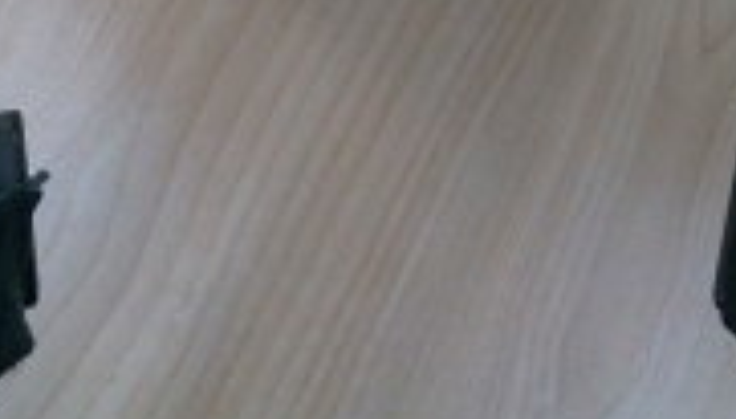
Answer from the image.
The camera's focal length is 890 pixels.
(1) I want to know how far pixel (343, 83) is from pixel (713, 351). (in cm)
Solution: The segment joining pixel (343, 83) and pixel (713, 351) has a length of 11.7 centimetres.
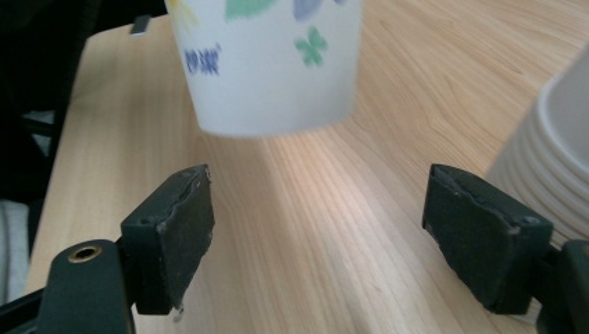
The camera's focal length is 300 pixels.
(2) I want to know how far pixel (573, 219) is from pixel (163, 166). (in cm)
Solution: The segment joining pixel (573, 219) and pixel (163, 166) has a length of 24.3 centimetres.
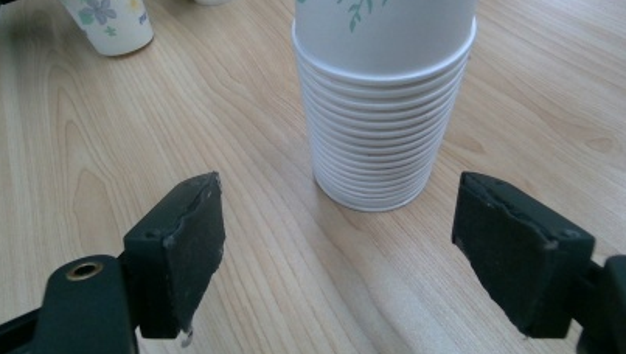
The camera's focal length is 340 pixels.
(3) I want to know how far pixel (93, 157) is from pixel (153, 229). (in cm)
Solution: The segment joining pixel (93, 157) and pixel (153, 229) has a length of 21.2 centimetres.
